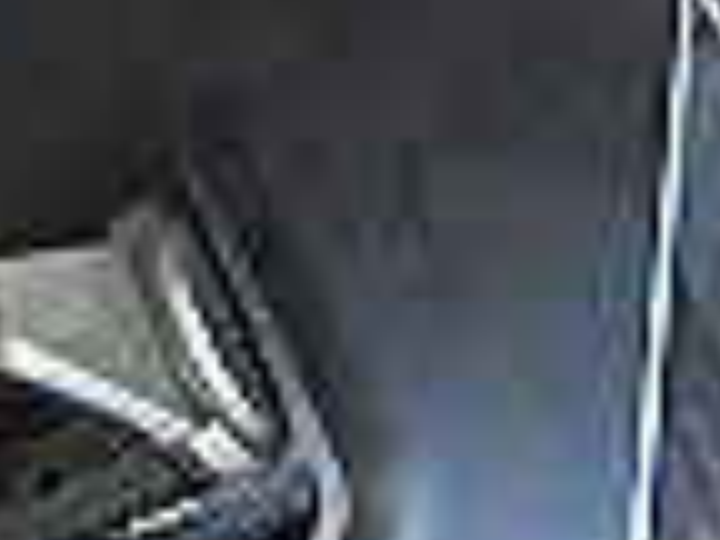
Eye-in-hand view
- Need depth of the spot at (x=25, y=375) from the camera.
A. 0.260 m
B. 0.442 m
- A. 0.260 m
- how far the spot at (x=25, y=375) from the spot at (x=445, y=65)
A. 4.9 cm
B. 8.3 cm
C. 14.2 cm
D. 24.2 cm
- D. 24.2 cm
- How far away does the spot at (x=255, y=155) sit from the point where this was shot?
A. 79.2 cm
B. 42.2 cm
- B. 42.2 cm
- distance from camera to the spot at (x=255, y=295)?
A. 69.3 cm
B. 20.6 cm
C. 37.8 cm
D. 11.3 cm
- C. 37.8 cm
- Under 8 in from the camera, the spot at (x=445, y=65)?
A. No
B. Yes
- A. No
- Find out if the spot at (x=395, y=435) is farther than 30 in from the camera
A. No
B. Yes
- A. No
